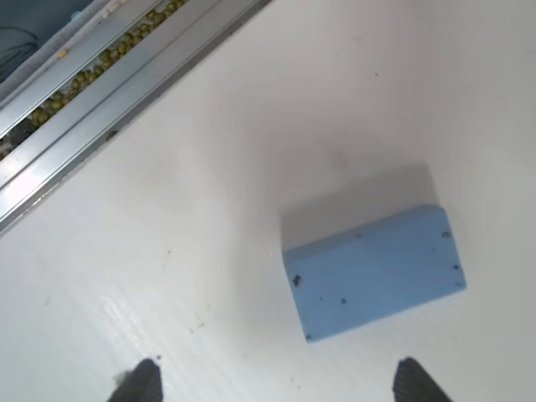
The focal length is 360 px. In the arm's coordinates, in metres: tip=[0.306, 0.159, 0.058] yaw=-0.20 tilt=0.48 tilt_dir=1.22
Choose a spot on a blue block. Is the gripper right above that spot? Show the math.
Blue block: pixel (387, 266)
Spot straight below the gripper: (266, 309)
Gap right in the picture ≈ 0.042 m
Gap up in the picture ≈ 0.019 m
Picture right, in the arm's axes = (cos(yaw), sin(yaw)) = (cos(-0.20), sin(-0.20)) = (0.980, -0.199)
Picture up, in the arm's axes = (-sin(yaw), cos(yaw)) = (0.199, 0.980)
Move = gap right * picture right + gap up * picture up = 0.042 * (0.980, -0.199) + 0.019 * (0.199, 0.980) = (0.045, 0.010) m
Target = tip + move = (0.306, 0.159) + (0.045, 0.010) = (0.351, 0.169) m
Distance to move = sqrt(0.045^2 + 0.010^2) = 0.046 m
Lined up (within 0.02 m)? 0.046 >= 0.02, so no
